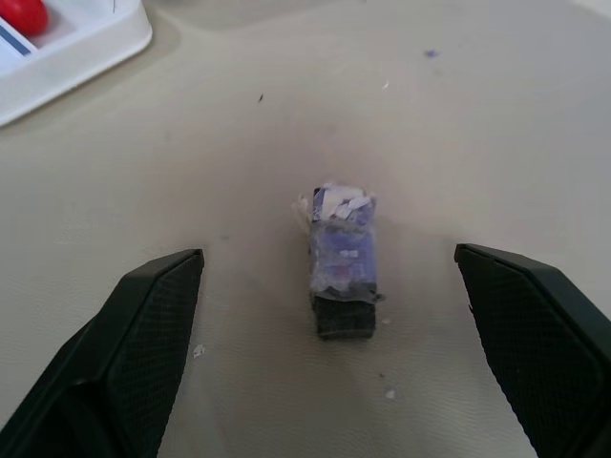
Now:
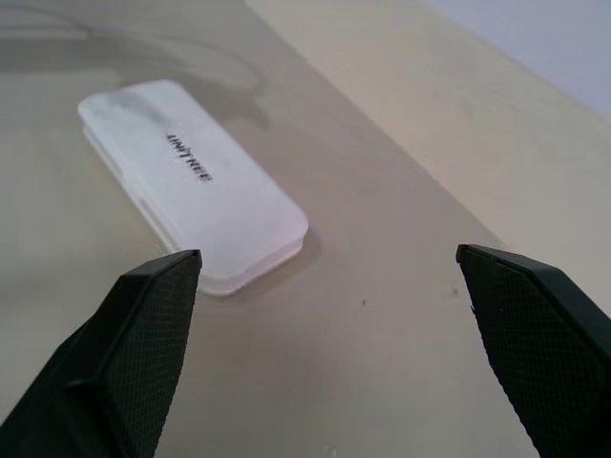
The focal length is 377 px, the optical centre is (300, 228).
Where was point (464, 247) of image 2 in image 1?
on the gripper
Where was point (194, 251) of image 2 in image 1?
on the gripper
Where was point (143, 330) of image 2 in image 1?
on the gripper
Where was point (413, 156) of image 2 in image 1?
out of view
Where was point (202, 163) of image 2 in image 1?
out of view
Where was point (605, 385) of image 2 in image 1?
on the gripper
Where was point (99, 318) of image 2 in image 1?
on the gripper
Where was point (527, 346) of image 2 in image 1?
on the gripper
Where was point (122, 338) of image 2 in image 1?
on the gripper
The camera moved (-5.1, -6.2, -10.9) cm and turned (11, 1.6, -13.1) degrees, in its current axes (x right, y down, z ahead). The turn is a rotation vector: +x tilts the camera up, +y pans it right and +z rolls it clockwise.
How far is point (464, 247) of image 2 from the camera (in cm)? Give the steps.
Same point in image 1: it moves with the camera, so can't triangulate
Estimated depth ≈ 10.0 cm
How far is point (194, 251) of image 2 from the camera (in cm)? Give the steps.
Same point in image 1: it moves with the camera, so can't triangulate
Estimated depth ≈ 10.0 cm
